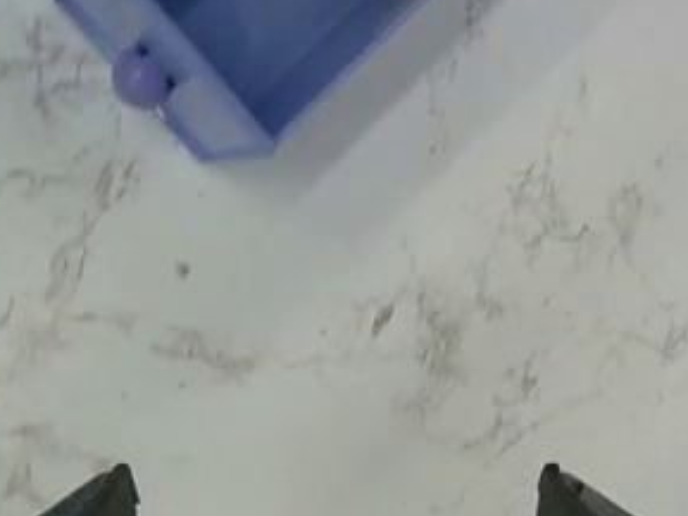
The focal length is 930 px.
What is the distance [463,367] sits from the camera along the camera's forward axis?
0.380 meters

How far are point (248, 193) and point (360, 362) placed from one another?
0.257ft

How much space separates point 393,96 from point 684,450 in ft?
0.695

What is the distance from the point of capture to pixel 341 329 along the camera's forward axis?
1.182 ft

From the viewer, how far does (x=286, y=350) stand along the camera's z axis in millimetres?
352

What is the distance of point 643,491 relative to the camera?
1.361 ft

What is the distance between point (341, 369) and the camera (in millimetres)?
360

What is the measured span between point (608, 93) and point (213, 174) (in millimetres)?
173

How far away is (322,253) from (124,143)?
82 millimetres

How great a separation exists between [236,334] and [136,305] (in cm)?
3.8

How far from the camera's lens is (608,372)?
40.5 centimetres

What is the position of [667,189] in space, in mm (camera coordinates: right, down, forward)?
(142, -30, 413)

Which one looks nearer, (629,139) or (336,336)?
(336,336)

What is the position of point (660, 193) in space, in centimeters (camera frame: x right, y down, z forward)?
(13.9, -2.7, 41.2)

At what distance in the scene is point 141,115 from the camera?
33.2 centimetres

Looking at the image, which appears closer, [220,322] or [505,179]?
[220,322]

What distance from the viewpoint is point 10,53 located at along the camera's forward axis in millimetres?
316

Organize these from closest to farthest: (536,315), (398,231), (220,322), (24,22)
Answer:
(24,22) < (220,322) < (398,231) < (536,315)

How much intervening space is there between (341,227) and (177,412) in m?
0.093

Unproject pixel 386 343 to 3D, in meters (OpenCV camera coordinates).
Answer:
(0.017, 0.034, 0.367)

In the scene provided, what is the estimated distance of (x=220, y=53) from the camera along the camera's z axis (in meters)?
0.337

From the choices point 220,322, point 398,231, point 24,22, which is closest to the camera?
point 24,22

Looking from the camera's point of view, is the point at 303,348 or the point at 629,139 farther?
the point at 629,139
